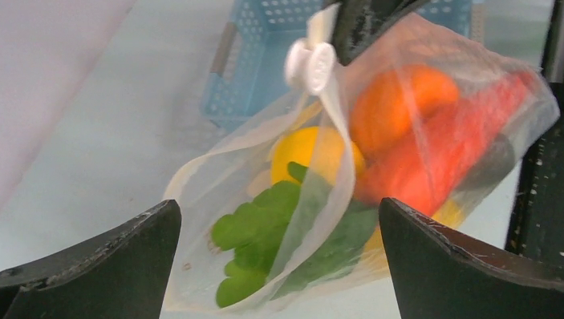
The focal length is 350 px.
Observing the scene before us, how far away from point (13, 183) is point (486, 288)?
73.8 cm

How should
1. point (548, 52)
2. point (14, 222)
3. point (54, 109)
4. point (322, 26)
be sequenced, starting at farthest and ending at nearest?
point (54, 109) → point (14, 222) → point (548, 52) → point (322, 26)

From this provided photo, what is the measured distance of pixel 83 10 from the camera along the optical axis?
63.9cm

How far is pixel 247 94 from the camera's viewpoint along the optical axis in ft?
1.624

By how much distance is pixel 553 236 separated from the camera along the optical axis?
314 millimetres

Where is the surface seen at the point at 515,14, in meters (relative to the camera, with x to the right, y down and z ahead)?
(0.290, -0.181, 0.427)

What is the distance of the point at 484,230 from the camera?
1.112 ft

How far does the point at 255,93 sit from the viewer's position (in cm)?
50.0

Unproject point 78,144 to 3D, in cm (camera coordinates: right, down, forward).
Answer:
(-34.6, -2.5, 58.3)

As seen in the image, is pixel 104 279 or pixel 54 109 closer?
pixel 104 279

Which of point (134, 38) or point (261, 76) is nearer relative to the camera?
point (261, 76)

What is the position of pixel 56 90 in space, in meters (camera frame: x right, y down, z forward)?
(-0.414, -0.127, 0.631)

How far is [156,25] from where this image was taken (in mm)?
653

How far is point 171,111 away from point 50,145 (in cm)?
25.1

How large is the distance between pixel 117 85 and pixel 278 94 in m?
0.320

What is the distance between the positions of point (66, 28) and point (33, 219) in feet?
1.117

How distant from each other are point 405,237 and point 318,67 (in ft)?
0.209

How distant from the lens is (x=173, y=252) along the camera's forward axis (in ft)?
0.458

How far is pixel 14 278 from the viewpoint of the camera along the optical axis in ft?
0.208

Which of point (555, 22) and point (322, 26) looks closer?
point (322, 26)

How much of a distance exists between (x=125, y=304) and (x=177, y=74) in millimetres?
528

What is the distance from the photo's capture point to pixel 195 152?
49.5 centimetres

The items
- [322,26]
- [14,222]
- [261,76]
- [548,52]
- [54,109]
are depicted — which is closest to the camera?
[322,26]
